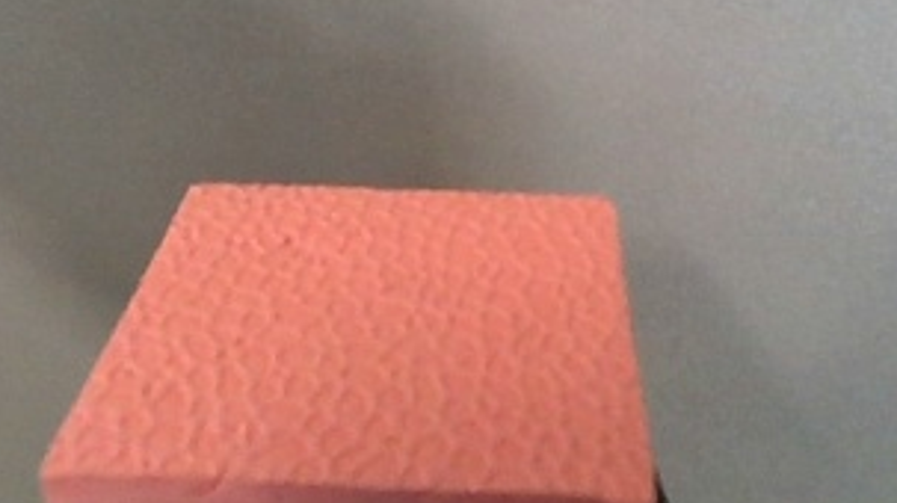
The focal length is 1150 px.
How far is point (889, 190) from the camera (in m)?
0.204
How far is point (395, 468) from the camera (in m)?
0.106
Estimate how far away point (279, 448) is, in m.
0.109
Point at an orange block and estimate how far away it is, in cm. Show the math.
Pixel: (347, 471)
Edge pixels: (45, 483), (652, 483)
Span in the image = 652 - 45 = 607 px
Physical span ≈ 5.7 cm
Depth = focal length * physical span / span in the image = 1150 * 5.7 / 607 = 10.8 cm
